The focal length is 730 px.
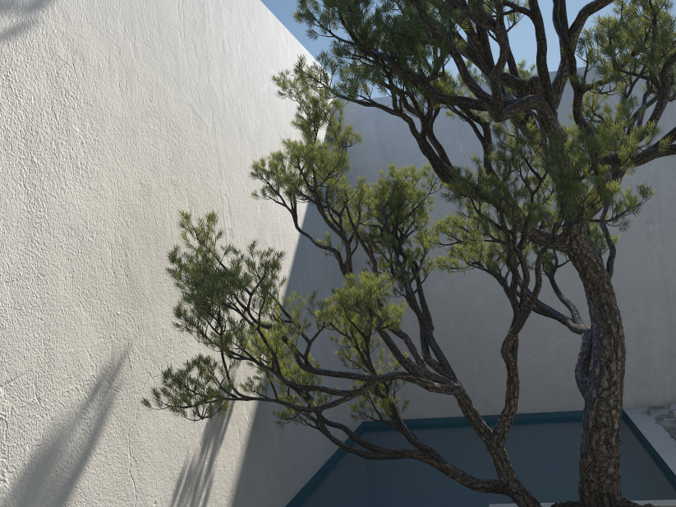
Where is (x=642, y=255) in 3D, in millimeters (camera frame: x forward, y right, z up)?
(5757, 2422, -14)

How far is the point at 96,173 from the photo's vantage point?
2.52m

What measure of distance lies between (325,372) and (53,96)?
1.33 metres

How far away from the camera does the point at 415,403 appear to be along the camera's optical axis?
6148mm

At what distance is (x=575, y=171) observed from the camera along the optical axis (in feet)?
7.66

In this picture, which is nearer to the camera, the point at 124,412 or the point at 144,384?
the point at 124,412

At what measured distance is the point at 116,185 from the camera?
8.66ft

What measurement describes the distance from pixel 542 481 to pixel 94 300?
9.60 ft

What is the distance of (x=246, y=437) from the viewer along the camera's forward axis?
3579 millimetres

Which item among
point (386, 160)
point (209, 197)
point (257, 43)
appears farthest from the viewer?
point (386, 160)

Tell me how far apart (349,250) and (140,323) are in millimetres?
830

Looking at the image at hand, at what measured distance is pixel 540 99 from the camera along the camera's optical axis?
262 cm

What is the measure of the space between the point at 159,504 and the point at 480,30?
6.95 ft

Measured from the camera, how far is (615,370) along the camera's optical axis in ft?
9.80

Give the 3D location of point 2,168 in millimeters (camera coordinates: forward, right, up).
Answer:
(2051, -930, 233)

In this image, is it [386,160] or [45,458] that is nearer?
[45,458]

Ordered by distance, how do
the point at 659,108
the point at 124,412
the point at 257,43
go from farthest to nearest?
the point at 257,43
the point at 124,412
the point at 659,108

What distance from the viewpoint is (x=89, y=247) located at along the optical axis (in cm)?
242

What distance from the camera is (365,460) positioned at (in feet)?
16.7

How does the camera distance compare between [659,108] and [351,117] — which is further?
[351,117]

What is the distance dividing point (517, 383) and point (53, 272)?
1.88 m

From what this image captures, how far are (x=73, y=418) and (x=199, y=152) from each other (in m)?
1.54

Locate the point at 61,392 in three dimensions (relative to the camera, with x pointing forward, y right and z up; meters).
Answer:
(2.17, -0.83, -0.42)
